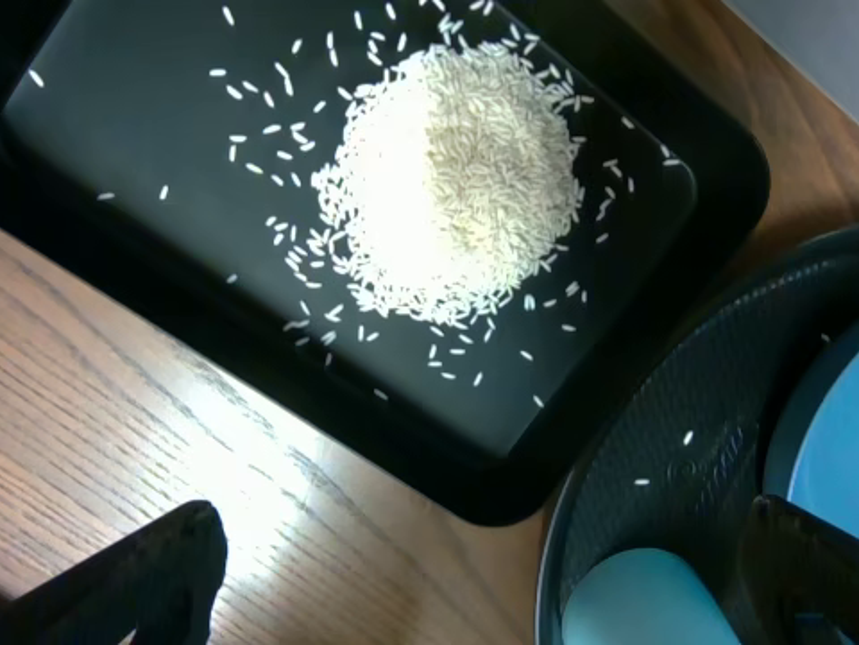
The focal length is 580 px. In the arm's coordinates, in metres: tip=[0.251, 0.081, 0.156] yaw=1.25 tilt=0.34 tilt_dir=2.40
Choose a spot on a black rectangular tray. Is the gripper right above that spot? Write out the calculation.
Black rectangular tray: pixel (482, 450)
Where the gripper would land: (427, 346)
Offset right in the image ≈ 0.025 m
Offset up in the image ≈ -0.049 m
Image right, in the arm's axes = (cos(yaw), sin(yaw)) = (cos(1.25), sin(1.25)) = (0.315, 0.949)
Image up, in the arm's axes = (-sin(yaw), cos(yaw)) = (-0.949, 0.315)
Move = offset right × image right + offset up × image up = 0.025 × (0.315, 0.949) + (-0.049) × (-0.949, 0.315) = (0.054, 0.008) m
Target = tip + move = (0.251, 0.081) + (0.054, 0.008) = (0.305, 0.089) m
Distance to move = √(0.054² + 0.008²) = 0.055 m
Lined up (within 0.02 m)? 0.055 ≥ 0.02, so no
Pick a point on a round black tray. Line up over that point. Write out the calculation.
Round black tray: pixel (713, 395)
Where the gripper would land: (427, 346)
Offset right in the image ≈ 0.135 m
Offset up in the image ≈ -0.026 m
Image right, in the arm's axes = (cos(yaw), sin(yaw)) = (cos(1.25), sin(1.25)) = (0.315, 0.949)
Image up, in the arm's axes = (-sin(yaw), cos(yaw)) = (-0.949, 0.315)
Move = offset right × image right + offset up × image up = 0.135 × (0.315, 0.949) + (-0.026) × (-0.949, 0.315) = (0.067, 0.120) m
Target = tip + move = (0.251, 0.081) + (0.067, 0.120) = (0.318, 0.201) m
Distance to move = √(0.067² + 0.120²) = 0.137 m
Already lined up (within 0.02 m)? 0.137 ≥ 0.02, so no
